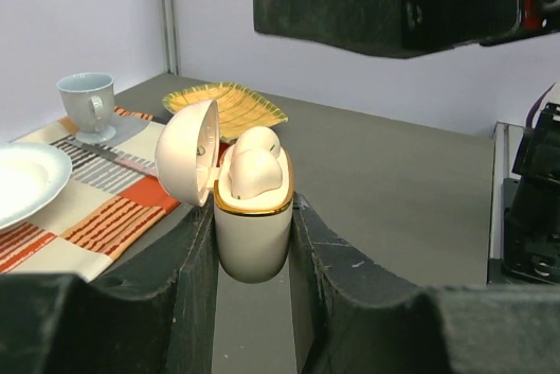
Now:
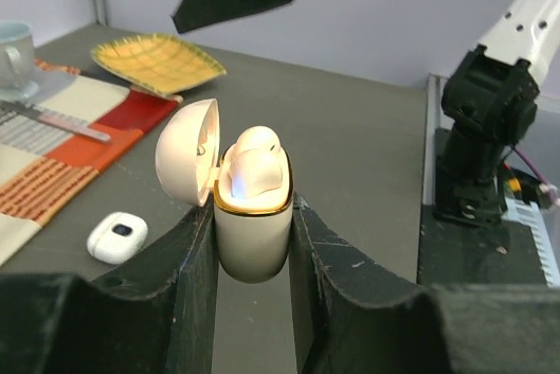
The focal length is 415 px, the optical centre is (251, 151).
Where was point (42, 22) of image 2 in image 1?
[122, 72]
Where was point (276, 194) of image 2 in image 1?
moved
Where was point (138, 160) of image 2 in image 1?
hidden
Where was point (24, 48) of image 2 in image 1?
[106, 96]
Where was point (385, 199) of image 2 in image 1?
[449, 251]
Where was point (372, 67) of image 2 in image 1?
[435, 114]
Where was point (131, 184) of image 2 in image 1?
hidden
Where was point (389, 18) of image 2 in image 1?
[452, 66]
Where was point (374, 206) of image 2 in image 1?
[436, 257]
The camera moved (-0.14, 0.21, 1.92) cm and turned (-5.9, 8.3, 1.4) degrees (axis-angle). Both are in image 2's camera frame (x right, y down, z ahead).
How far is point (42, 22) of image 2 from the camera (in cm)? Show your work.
In image 1: (122, 72)
Lens distortion: small
Without the rotation = (122, 72) rotated by (5.9, -8.3, -1.4) degrees = (45, 25)
Parallax in x = 45 - 42 = 3 px, too small to triangulate
Depth ≈ 81.4 cm
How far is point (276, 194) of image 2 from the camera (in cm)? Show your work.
In image 1: it moved, so can't triangulate
Depth ≈ 11.1 cm
